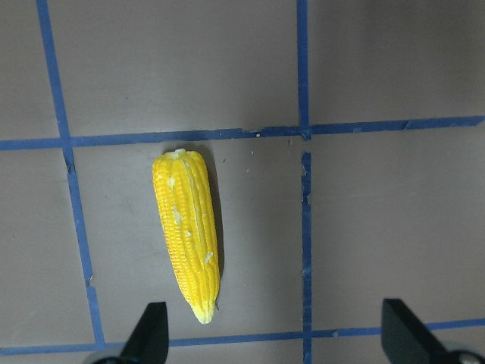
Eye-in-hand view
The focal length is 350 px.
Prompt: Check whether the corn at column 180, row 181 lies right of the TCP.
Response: No

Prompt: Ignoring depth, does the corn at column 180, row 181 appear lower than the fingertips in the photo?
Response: No.

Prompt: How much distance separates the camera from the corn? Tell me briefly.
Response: 31.1cm from the camera.

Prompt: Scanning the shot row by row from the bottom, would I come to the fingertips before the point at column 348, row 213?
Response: Yes.

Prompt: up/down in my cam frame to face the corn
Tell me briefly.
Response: Direction: up.

